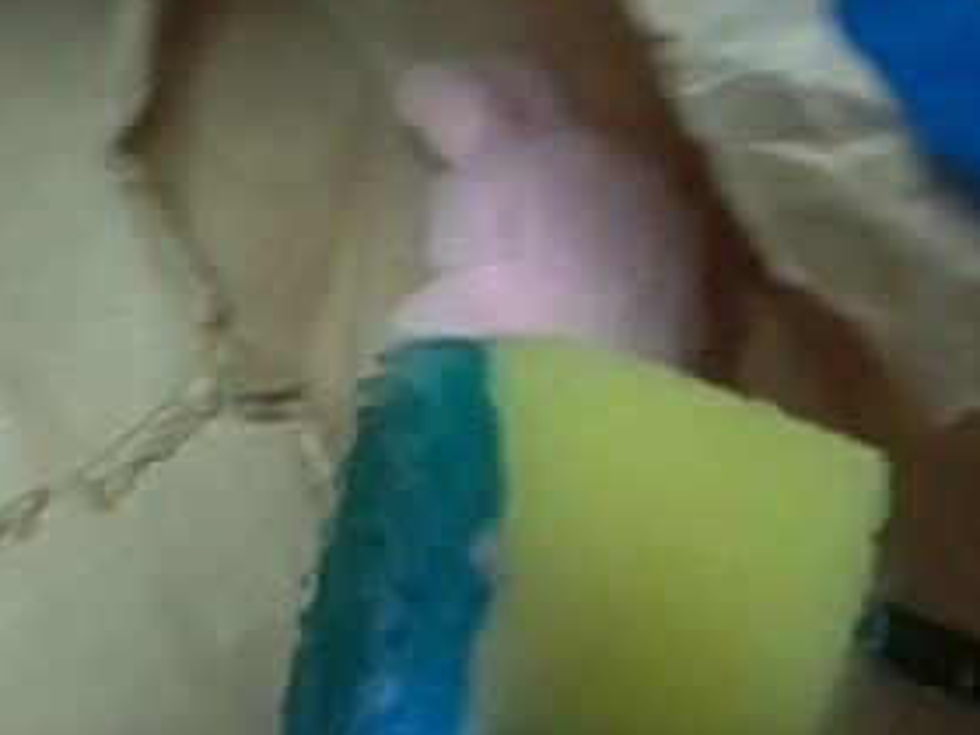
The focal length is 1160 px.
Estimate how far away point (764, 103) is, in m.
0.077
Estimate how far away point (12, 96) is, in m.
0.170
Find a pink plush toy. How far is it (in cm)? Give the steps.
Location: (561, 239)
Opposite edges: (433, 210), (689, 214)
Apparent span = √((689 - 433)² + (214 - 210)²) = 256 px
Physical span ≈ 3.8 cm
Distance from the camera = focal length · physical span / apparent span = 1160 · 3.8 / 256 = 17.2 cm
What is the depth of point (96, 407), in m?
0.169
